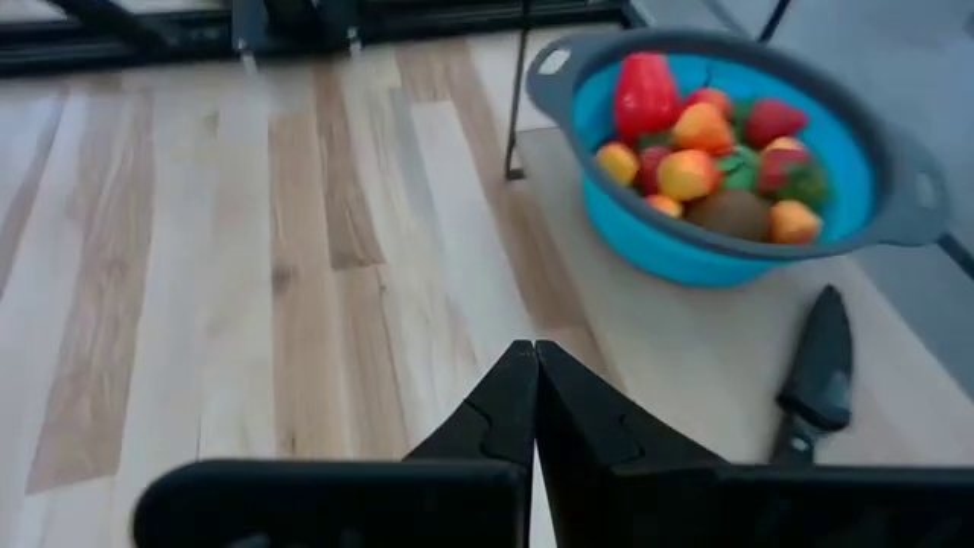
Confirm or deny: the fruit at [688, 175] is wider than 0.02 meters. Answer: yes
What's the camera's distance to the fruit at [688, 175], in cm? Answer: Looking through the camera, the fruit at [688, 175] is about 28.3 centimeters away.
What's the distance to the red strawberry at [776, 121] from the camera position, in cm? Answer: From where the picture was taken, the red strawberry at [776, 121] is about 32.2 centimeters away.
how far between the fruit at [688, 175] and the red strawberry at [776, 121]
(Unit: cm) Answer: The Euclidean distance from the fruit at [688, 175] to the red strawberry at [776, 121] measures 9.5 centimeters.
